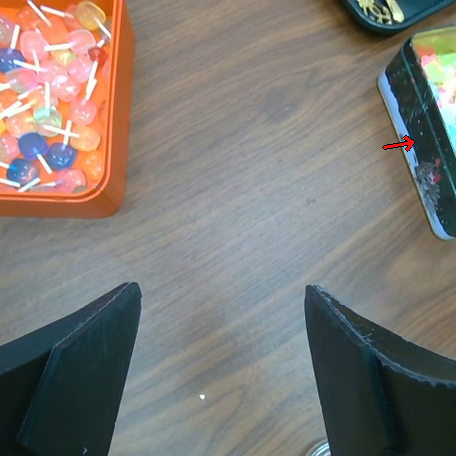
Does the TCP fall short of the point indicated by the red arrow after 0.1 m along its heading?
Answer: Yes.
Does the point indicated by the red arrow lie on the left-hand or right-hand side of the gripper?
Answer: Right, no doubt.
